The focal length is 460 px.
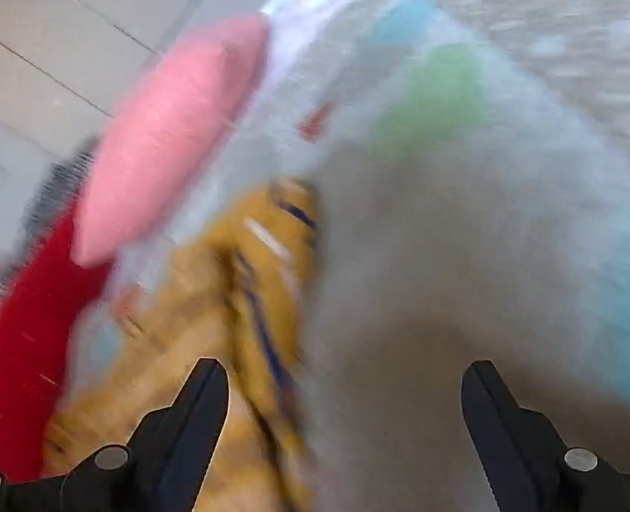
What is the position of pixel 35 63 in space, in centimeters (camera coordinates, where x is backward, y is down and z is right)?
(-197.3, -100.5, -150.2)

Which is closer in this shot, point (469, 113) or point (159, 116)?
point (469, 113)

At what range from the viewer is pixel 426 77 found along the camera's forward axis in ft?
0.805

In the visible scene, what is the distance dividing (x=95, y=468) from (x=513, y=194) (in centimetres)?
14.9

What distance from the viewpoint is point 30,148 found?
89.72 inches

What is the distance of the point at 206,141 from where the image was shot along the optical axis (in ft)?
2.075

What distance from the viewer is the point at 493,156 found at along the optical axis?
0.559 feet

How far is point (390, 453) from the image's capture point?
140 mm

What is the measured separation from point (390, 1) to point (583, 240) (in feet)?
1.088

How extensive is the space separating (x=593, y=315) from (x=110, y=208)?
68.4 cm

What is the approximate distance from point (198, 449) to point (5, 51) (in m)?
2.706

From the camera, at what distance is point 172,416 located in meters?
0.090

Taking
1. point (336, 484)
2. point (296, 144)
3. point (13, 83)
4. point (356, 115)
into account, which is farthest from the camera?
point (13, 83)

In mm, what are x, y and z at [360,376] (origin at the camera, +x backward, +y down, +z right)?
(-171, 46, 17)

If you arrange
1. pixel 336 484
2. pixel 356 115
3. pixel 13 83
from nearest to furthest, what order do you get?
pixel 336 484 < pixel 356 115 < pixel 13 83

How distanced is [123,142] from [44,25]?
1.942m

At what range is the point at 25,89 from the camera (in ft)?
6.739

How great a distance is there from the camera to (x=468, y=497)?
0.110 metres

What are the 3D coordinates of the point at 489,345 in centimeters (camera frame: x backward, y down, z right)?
(-13.1, 2.7, 5.2)

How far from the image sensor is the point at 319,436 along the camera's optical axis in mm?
171

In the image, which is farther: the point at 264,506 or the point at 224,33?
the point at 224,33

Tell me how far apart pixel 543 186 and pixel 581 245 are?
3.1cm

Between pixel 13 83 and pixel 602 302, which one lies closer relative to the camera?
pixel 602 302
